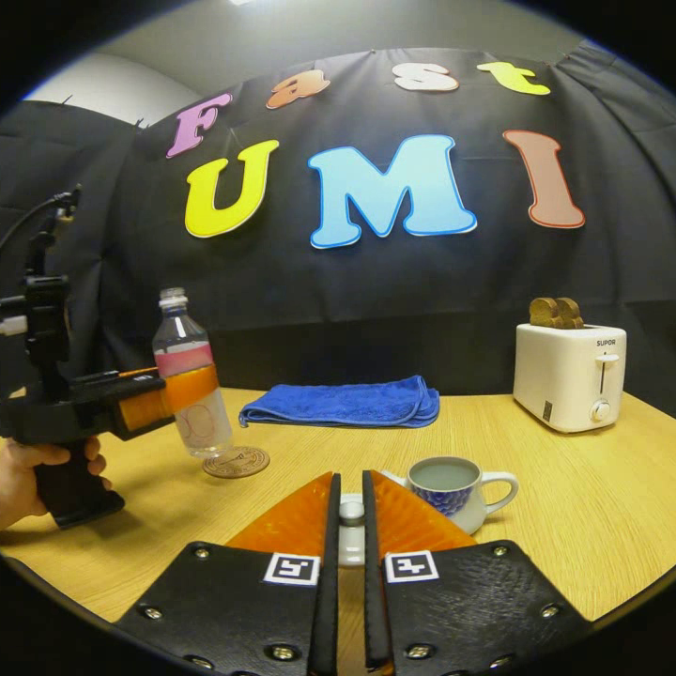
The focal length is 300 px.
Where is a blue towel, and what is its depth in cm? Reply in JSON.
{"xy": [386, 405], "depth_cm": 49.2}
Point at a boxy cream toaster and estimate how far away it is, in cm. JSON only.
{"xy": [569, 369], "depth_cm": 31.3}
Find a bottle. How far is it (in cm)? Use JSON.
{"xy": [181, 339], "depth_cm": 24.8}
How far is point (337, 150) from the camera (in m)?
0.56
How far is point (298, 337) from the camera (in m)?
0.64
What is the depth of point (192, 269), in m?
0.68
